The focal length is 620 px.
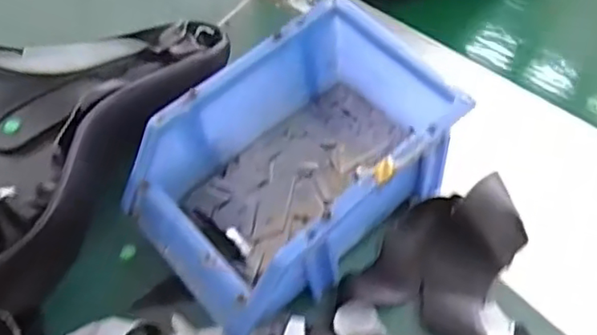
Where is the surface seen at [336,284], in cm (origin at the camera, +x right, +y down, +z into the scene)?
(2.2, 6.8, 35.7)

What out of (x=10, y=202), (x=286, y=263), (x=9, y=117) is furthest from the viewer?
(x=9, y=117)

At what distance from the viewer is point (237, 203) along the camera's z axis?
1.295 ft

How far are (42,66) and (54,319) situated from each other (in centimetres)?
15.8

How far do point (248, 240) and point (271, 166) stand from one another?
5.4 cm

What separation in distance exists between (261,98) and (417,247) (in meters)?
0.135

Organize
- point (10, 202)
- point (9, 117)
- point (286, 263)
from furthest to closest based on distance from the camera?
1. point (9, 117)
2. point (10, 202)
3. point (286, 263)

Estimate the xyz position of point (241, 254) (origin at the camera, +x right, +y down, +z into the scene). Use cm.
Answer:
(-3.3, 5.2, 37.1)

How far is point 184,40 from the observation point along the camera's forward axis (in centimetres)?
42.9

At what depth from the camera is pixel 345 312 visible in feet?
1.132

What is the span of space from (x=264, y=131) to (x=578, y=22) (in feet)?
2.628

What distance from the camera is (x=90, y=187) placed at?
0.370 m

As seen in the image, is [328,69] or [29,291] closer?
[29,291]

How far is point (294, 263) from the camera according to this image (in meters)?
0.304

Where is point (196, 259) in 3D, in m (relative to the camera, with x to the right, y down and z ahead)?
(-0.055, 0.049, 0.336)

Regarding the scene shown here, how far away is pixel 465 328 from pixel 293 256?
0.360ft

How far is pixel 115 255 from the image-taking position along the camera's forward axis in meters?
0.393

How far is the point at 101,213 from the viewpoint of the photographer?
38.0 centimetres

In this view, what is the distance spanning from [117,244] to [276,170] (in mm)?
109

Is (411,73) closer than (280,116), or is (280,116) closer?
(411,73)

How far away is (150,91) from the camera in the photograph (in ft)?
1.304

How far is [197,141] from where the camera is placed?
37.5 cm
